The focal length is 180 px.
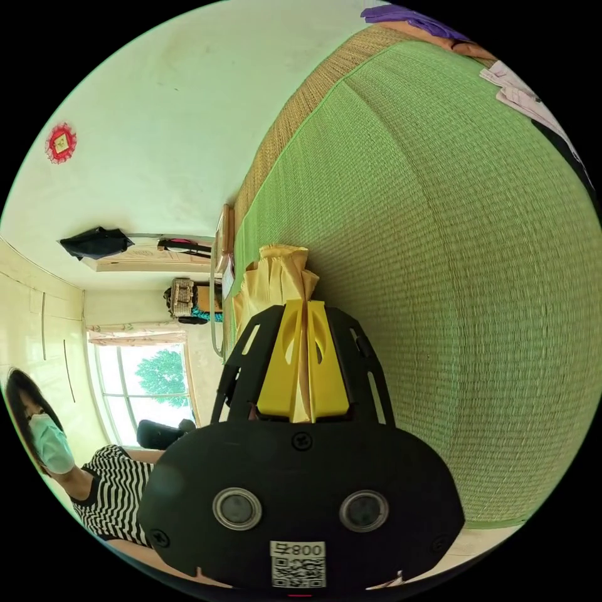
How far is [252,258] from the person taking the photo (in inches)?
32.33

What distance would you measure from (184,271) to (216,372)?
2.62 m

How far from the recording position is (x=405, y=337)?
0.764 feet

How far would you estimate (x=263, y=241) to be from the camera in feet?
2.27

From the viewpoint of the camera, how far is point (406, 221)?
217 mm

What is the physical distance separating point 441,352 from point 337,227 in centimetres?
29.4

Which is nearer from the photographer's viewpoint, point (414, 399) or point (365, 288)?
point (414, 399)

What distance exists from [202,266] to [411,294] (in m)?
3.32

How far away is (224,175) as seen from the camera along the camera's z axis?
956 mm

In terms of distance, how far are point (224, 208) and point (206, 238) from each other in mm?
688

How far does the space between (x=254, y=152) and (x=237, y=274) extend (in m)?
0.81

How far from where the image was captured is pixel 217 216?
142.5 cm

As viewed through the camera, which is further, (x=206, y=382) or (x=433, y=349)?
(x=206, y=382)

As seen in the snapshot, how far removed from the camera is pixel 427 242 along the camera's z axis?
0.640 ft

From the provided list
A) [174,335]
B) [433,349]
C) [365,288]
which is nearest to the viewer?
[433,349]

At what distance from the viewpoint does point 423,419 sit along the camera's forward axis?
7.60 inches

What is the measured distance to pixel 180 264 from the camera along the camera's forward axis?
8.522 ft

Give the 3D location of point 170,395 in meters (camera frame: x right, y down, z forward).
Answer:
(-3.506, 2.317, 3.471)

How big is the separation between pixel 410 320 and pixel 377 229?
0.16 metres

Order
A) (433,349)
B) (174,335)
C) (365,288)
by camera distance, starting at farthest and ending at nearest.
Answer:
1. (174,335)
2. (365,288)
3. (433,349)

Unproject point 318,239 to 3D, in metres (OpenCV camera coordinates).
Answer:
(0.034, -0.158, 0.393)

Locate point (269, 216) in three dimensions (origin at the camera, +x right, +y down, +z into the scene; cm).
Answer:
(-13.3, -35.2, 62.9)

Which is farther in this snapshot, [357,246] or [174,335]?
[174,335]
